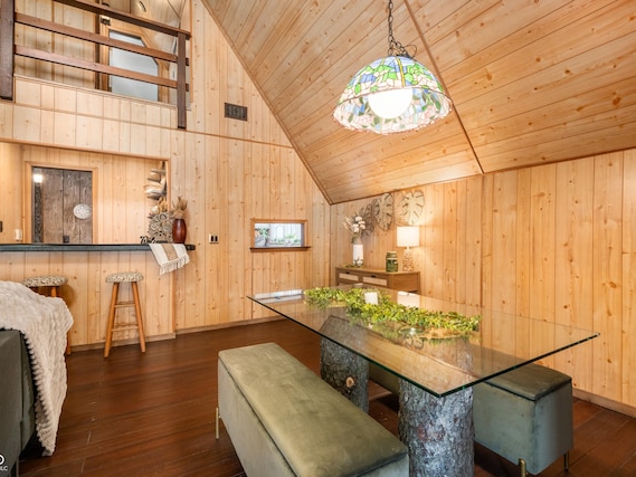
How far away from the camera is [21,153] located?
14.7ft

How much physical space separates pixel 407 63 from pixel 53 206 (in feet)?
17.2

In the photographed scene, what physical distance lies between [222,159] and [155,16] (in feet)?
10.6

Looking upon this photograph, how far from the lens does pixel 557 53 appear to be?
2.05 metres

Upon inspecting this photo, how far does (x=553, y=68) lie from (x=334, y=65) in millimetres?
2013

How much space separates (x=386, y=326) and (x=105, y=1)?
6.23m

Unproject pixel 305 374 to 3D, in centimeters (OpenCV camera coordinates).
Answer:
(-6, 68, 165)

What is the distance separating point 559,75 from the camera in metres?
2.13

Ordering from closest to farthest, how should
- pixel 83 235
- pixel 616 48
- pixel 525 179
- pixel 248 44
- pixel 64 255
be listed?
1. pixel 616 48
2. pixel 525 179
3. pixel 64 255
4. pixel 248 44
5. pixel 83 235

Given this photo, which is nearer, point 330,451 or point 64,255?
point 330,451

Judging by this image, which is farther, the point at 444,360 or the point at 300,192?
the point at 300,192

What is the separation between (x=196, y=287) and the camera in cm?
432

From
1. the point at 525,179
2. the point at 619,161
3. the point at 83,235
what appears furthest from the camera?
the point at 83,235

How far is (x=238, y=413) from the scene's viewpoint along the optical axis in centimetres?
155

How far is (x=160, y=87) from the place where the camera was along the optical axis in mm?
5457

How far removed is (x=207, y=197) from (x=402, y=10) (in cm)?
306

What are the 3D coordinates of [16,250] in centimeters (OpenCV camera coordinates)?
(-276, 11, 314)

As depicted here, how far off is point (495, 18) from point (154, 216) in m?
3.83

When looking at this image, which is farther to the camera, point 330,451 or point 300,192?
point 300,192

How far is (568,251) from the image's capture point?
2555 millimetres

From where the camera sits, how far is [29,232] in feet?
15.2

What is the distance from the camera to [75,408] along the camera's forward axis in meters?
2.38

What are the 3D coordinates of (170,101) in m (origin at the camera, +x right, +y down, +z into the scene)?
(-2.26, -2.11, 5.17)
